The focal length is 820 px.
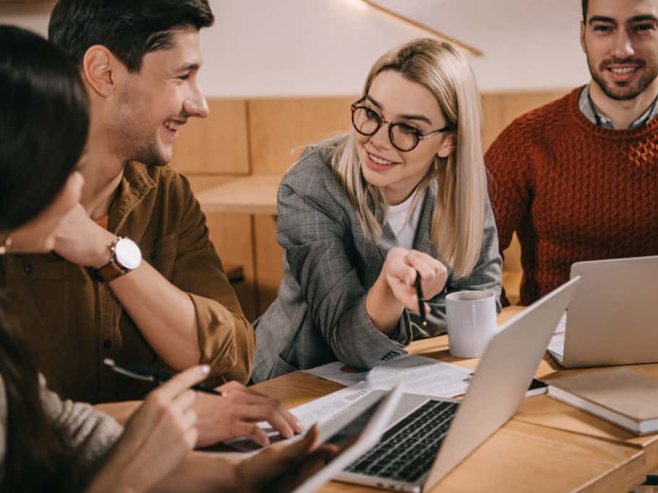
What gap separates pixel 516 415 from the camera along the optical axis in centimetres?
121

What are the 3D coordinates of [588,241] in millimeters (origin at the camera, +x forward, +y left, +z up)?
(2114, -669, 12)

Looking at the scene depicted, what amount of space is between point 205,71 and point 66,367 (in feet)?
8.40

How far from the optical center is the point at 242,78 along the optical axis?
3.71 m

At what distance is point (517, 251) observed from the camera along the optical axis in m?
3.00

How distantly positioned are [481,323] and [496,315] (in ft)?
0.35

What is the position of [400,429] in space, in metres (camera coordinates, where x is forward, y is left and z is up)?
(1.12, -0.10, -0.25)

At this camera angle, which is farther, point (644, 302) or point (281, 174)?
point (281, 174)

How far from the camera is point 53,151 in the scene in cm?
82

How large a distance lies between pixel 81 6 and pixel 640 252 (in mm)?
1449

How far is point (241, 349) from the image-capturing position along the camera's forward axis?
1489 mm

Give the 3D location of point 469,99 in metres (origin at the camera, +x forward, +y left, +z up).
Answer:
(1.74, -0.30, 0.31)

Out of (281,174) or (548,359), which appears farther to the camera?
(281,174)

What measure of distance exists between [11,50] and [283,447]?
59cm

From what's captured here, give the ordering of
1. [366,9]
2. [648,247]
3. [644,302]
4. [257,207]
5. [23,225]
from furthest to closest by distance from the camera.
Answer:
[366,9] → [257,207] → [648,247] → [644,302] → [23,225]

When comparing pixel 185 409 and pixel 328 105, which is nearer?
pixel 185 409

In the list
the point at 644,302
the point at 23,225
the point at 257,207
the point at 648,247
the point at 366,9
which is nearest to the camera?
the point at 23,225

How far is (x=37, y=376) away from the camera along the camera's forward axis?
883 millimetres

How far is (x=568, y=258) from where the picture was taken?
84.4 inches

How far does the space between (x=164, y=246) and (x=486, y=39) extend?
7.04 feet

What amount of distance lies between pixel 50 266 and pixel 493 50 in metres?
2.33

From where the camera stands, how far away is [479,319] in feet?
4.82

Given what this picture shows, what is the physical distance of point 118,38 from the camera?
1.34 m
